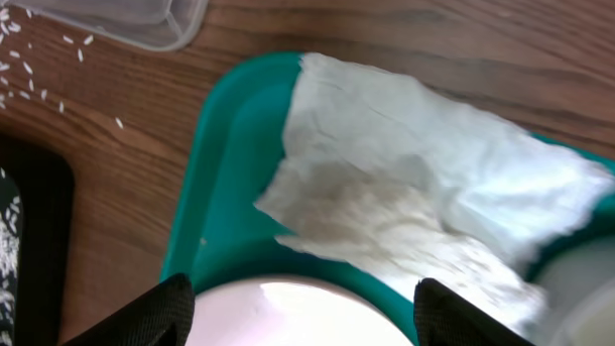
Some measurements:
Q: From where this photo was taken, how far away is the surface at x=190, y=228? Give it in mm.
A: 196mm.
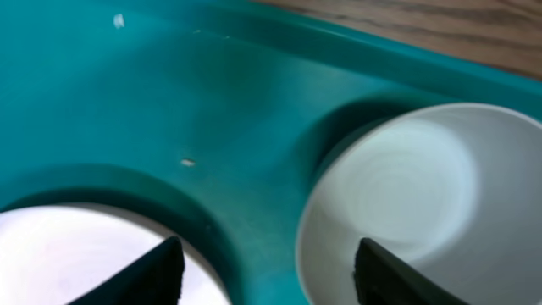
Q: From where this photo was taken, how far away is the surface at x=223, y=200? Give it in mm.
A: 162mm.
